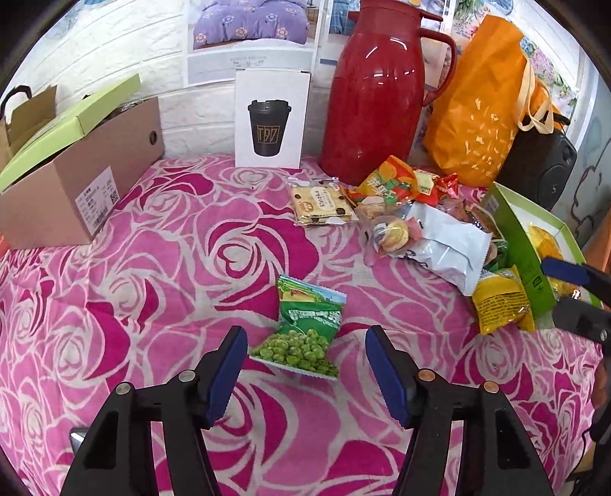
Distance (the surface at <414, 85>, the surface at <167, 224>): 0.349 meters.
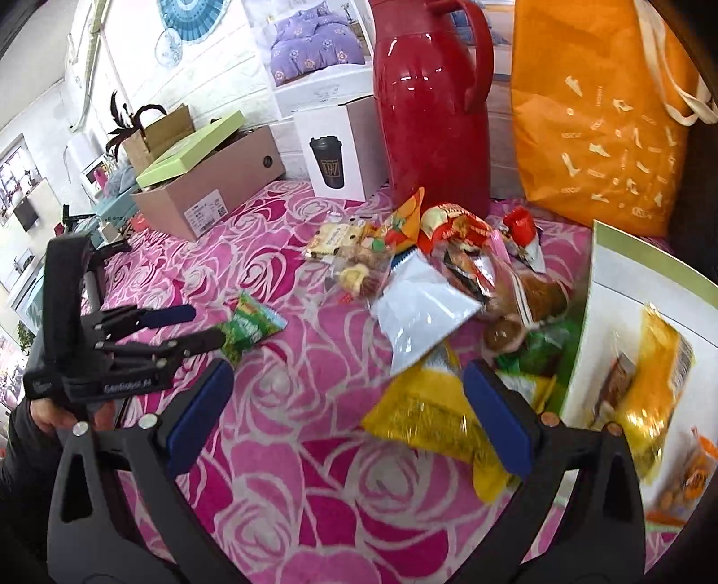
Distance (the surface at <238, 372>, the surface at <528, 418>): 0.243 meters.
